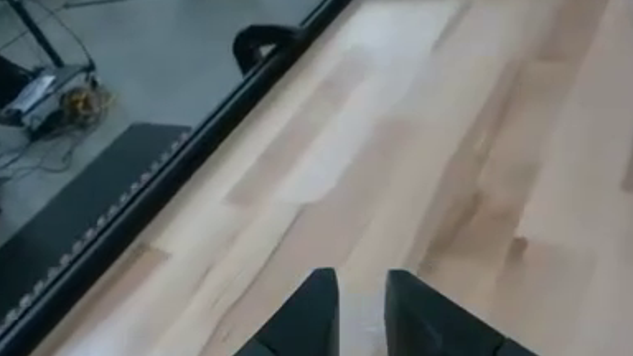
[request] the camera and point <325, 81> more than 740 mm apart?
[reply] No
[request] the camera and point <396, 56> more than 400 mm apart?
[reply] Yes
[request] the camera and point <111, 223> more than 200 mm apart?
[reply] Yes
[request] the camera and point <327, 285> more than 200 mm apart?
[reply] No
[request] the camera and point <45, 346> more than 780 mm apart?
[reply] No
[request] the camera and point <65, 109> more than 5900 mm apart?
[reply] No
